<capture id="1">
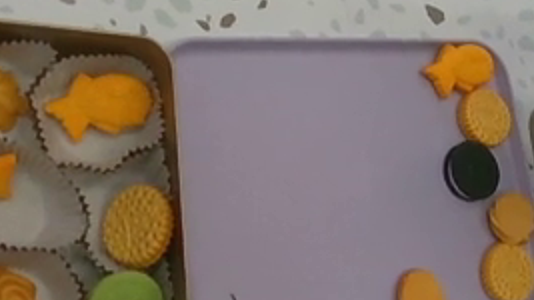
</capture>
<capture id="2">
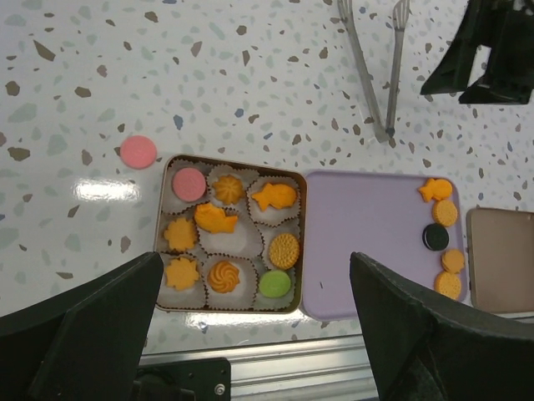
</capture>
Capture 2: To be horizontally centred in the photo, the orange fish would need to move left.
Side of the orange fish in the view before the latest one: left.
